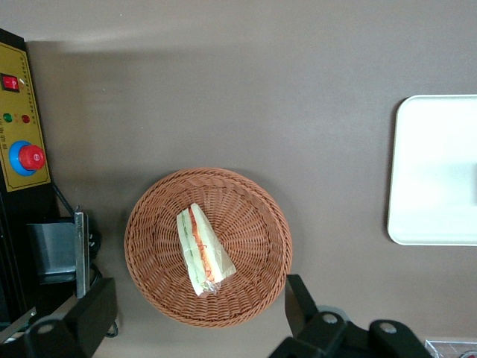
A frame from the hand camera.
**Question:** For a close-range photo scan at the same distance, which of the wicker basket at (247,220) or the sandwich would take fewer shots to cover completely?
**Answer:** the sandwich

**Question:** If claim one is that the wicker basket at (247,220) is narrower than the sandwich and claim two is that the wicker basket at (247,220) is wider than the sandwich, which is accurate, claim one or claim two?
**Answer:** claim two

